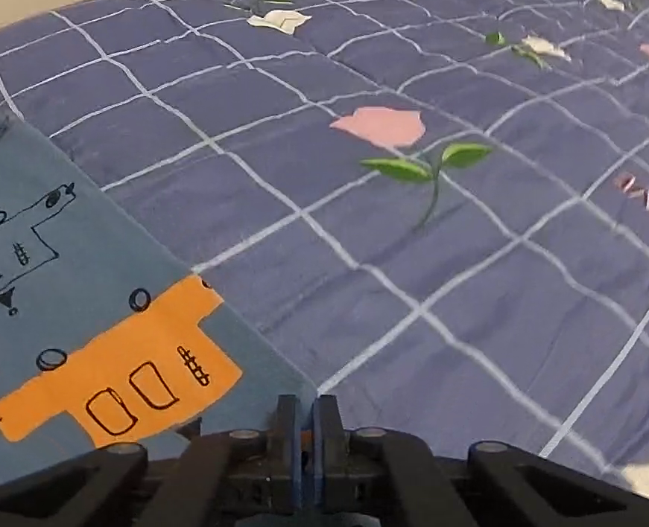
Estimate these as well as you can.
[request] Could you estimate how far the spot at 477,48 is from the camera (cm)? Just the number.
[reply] 39
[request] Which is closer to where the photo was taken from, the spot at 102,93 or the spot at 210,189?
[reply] spot at 210,189
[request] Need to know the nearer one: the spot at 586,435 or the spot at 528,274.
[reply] spot at 586,435
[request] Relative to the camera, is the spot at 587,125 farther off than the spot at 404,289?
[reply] Yep.
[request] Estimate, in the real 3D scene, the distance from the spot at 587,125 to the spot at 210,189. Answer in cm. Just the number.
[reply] 25
